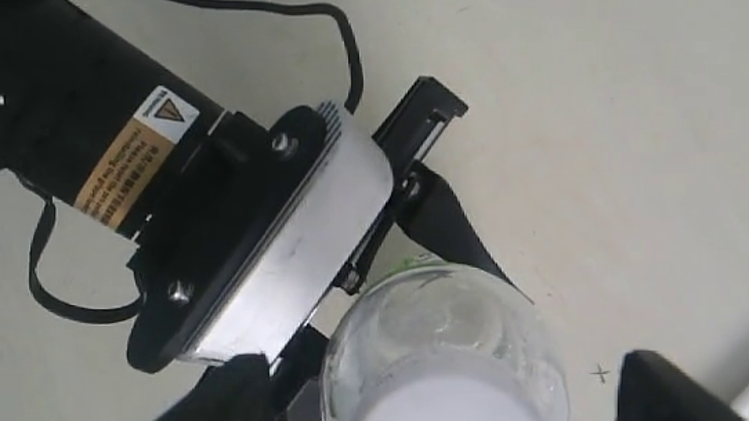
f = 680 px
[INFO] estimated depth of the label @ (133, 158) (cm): 20.7
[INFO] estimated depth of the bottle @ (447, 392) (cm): 12.2
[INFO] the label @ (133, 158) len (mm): 45
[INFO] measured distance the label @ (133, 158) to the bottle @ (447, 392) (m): 0.135
